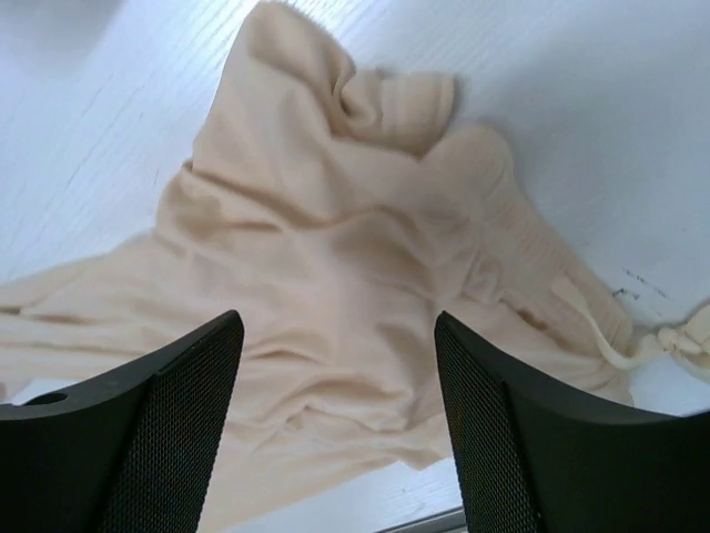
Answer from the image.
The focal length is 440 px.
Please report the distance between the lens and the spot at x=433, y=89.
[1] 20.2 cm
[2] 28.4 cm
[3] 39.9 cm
1
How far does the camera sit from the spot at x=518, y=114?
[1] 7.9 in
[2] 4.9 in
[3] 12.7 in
1
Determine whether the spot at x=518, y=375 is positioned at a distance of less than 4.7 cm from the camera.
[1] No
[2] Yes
1
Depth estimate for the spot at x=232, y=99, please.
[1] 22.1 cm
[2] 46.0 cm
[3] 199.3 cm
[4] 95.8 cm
1
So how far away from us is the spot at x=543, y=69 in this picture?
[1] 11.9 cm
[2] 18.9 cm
2
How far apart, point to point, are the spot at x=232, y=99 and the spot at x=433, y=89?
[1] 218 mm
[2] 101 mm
2
